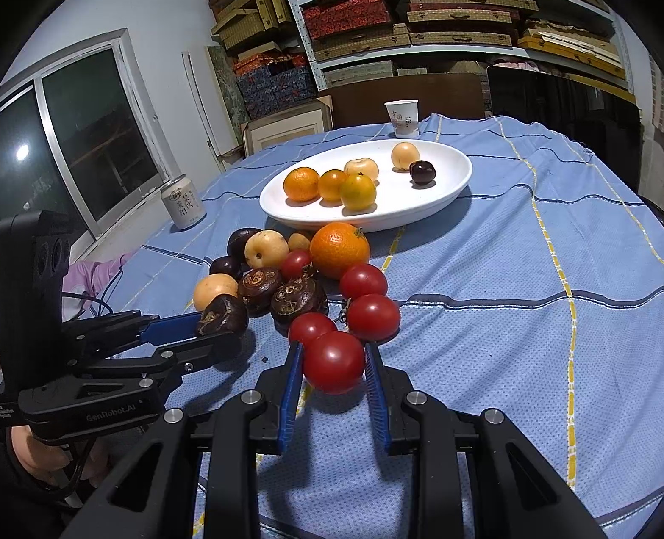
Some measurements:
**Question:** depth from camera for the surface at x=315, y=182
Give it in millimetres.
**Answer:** Looks like 300 millimetres.

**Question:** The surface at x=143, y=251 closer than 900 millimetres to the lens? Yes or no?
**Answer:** yes

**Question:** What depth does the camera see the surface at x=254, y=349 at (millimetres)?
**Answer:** It's 172 millimetres away.

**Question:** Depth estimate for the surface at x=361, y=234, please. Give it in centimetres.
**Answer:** 19.1 centimetres, roughly.

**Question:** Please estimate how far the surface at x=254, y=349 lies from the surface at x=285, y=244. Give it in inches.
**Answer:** It comes to 3.7 inches.

